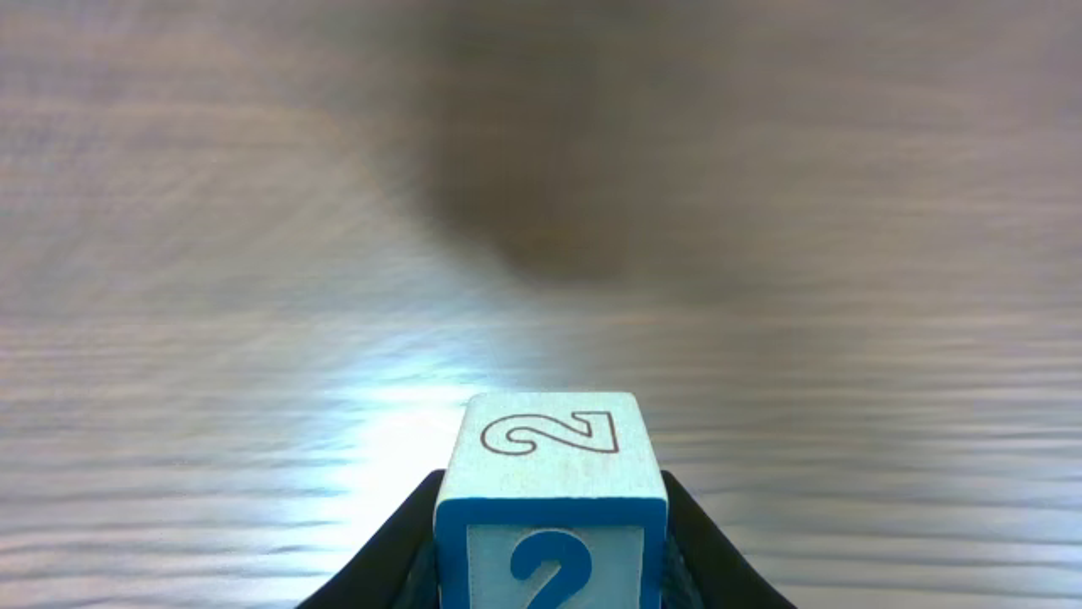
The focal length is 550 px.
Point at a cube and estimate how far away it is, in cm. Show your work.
Location: (553, 499)
Edges: (437, 500), (666, 500)
Size in the image = 666 − 437 = 229 px
True size ≈ 2.9 cm
Distance from the camera = focal length × true size ÷ size in the image = 550 × 2.9 ÷ 229 = 7.0 cm
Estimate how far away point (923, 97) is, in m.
0.16
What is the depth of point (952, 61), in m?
0.15
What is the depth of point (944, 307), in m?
0.17
